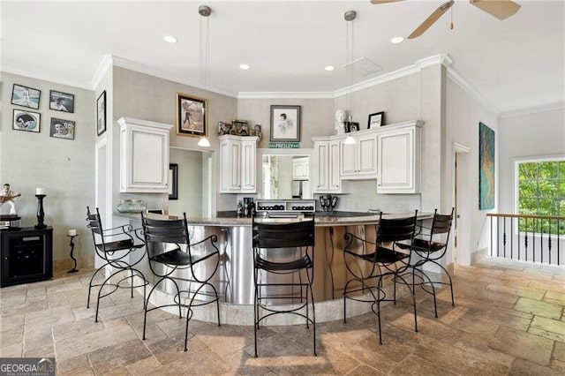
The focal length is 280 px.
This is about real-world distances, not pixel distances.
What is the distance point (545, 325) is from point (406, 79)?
3.55 meters

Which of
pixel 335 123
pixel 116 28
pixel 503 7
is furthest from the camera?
pixel 335 123

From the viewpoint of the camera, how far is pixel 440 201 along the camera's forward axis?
3.99 metres

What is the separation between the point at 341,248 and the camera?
114 inches

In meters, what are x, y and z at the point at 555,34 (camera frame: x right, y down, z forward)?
(3.29, -1.84, 3.39)

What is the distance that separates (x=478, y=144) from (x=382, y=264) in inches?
164

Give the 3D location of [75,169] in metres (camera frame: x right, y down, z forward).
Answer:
(-3.53, -0.31, 4.80)

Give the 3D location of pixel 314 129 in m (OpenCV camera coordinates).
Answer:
(0.64, -1.17, 5.60)

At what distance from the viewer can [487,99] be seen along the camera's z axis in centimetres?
566

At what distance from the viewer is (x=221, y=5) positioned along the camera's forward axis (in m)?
2.91

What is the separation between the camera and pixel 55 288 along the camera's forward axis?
3.80 metres

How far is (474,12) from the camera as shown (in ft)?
9.80

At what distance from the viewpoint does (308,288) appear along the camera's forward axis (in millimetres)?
2766

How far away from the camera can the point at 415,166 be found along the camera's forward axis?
4082mm

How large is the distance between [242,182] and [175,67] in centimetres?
220

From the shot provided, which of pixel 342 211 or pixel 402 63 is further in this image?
pixel 342 211

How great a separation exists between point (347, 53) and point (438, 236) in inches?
118

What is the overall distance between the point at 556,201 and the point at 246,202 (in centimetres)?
662

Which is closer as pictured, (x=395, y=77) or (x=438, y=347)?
(x=438, y=347)

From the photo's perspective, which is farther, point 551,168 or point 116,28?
point 551,168

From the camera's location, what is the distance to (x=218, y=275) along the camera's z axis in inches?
110

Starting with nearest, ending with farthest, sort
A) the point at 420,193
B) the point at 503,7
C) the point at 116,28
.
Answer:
the point at 503,7, the point at 116,28, the point at 420,193

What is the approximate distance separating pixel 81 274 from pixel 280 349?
380 centimetres
